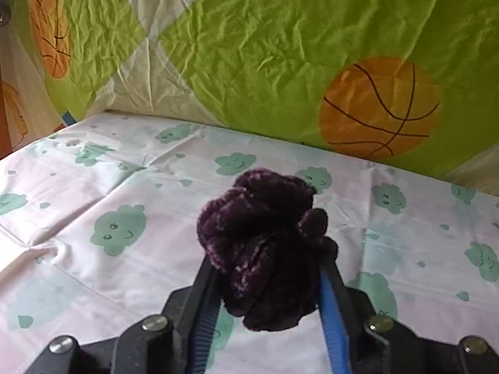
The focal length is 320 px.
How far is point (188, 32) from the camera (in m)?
0.38
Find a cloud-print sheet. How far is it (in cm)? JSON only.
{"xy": [75, 235], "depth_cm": 23.5}
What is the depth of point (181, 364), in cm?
6.5
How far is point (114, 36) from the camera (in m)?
0.41
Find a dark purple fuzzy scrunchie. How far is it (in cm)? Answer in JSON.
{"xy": [264, 235], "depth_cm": 10.9}
